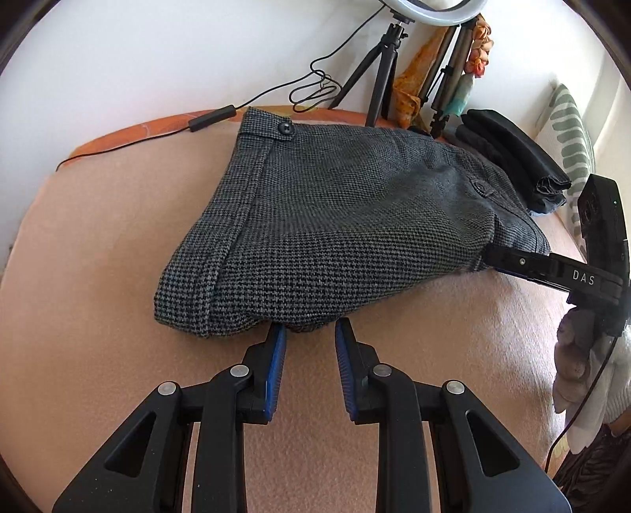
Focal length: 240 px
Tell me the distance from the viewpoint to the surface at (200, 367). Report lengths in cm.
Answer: Approx. 11.8 cm
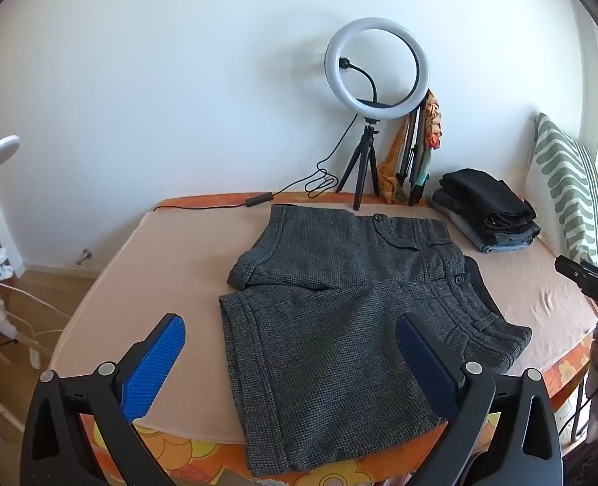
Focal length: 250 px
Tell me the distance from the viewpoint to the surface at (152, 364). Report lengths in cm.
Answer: Approx. 7.2 cm
